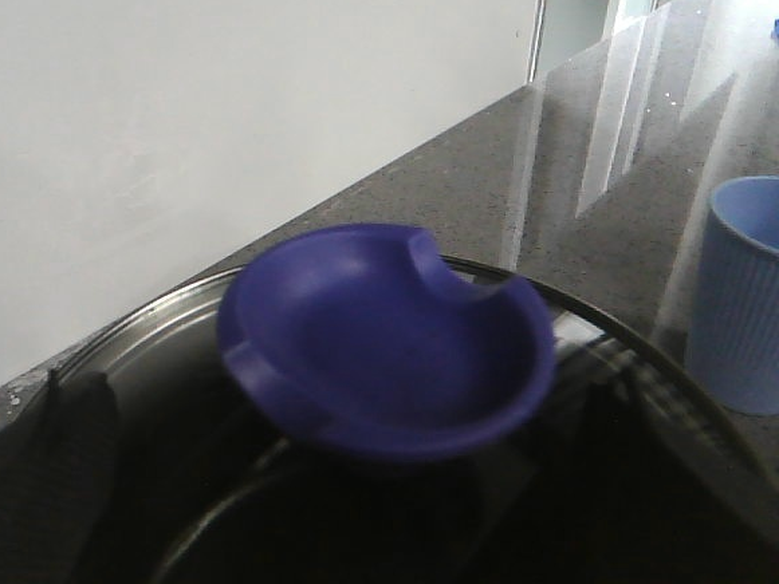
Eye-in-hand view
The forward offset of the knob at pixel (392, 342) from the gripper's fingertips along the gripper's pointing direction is 1.8 centimetres.
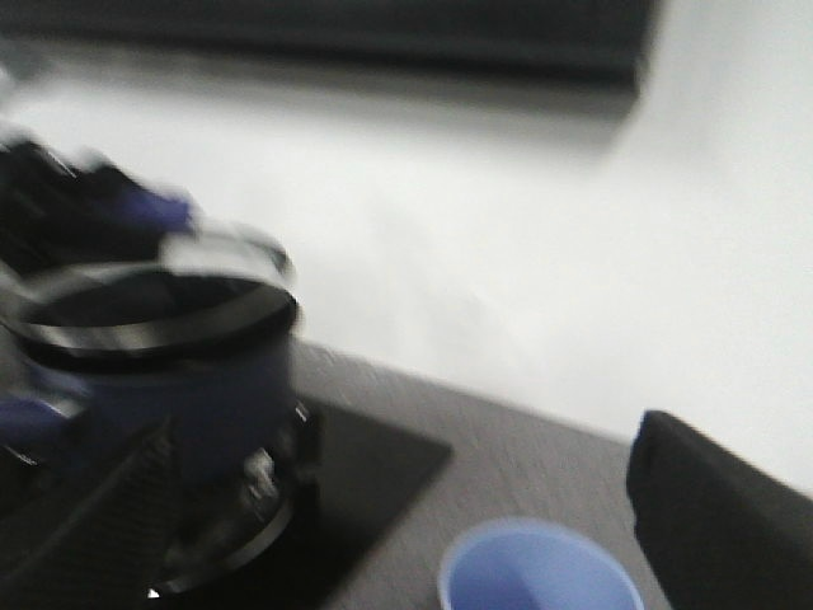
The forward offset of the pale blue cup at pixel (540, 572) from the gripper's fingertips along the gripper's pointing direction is 13.4 centimetres.
